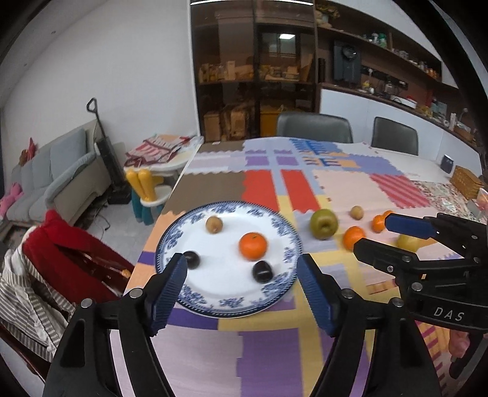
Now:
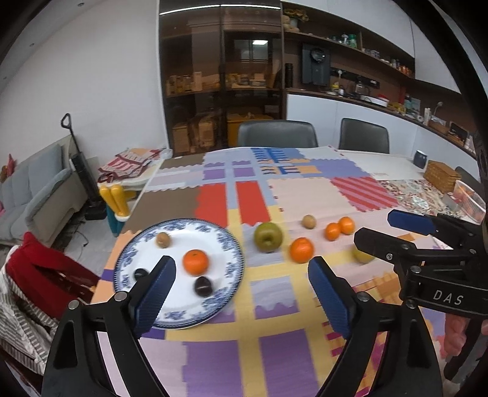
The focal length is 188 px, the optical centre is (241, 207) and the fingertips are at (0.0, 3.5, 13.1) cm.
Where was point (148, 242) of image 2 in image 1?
[195, 223]
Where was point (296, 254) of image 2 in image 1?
[349, 243]
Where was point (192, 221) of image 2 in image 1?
[242, 204]
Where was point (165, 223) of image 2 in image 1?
[213, 206]
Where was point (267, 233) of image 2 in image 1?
[325, 219]
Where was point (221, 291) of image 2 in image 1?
[281, 276]
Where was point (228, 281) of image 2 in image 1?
[288, 266]
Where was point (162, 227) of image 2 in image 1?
[209, 209]
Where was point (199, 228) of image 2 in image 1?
[251, 212]
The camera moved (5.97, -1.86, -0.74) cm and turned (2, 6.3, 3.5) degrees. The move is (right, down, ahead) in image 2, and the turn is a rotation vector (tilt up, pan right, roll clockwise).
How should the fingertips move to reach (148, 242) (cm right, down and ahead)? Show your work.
Match in image 1: (195, 223)
Lens distortion: too large to triangulate
Depth: about 31.4 cm
Right of the camera: about -17.3 cm
Down from the camera: about 6.3 cm
Offset = (right, down, depth) - fingertips = (-17.3, 6.3, 31.4) - (0.0, 3.5, 13.1) = (-17.3, 2.8, 18.3) cm
Between the fingers? no
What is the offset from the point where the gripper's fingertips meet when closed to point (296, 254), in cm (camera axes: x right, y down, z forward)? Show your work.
Match in image 1: (349, 243)
Lens distortion: too large to triangulate
Depth: about 27.2 cm
Right of the camera: about 8.3 cm
Down from the camera: about 7.2 cm
Offset = (right, down, depth) - fingertips = (8.3, 7.2, 27.2) - (0.0, 3.5, 13.1) = (8.3, 3.7, 14.1) cm
Between the fingers? no
